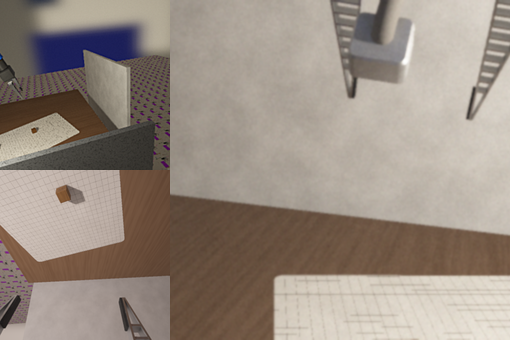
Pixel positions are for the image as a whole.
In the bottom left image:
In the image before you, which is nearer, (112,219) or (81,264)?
(112,219)

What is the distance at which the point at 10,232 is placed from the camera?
14.43 inches

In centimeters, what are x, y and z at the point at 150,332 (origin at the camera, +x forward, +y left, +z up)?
(56.8, -29.2, -34.3)

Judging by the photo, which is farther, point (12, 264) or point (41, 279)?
point (12, 264)

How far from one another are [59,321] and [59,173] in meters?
0.568

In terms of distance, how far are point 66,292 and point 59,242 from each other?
35.3 centimetres

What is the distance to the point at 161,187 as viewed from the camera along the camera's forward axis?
11.62 inches

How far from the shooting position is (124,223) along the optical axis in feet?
1.209

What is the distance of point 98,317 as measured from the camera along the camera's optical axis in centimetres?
60.2

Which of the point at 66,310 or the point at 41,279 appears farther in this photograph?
the point at 66,310

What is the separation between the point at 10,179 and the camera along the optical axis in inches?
10.41

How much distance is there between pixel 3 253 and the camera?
1.608 metres

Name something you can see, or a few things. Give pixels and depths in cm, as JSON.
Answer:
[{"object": "block", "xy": [63, 194], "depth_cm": 27.0}]

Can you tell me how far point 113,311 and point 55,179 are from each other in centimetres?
58.7

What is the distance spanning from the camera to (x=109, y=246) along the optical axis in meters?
0.440

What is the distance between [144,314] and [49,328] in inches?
17.43

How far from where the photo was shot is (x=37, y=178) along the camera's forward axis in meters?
0.266

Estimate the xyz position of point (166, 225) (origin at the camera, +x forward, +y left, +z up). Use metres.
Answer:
(0.385, -0.246, 0.089)
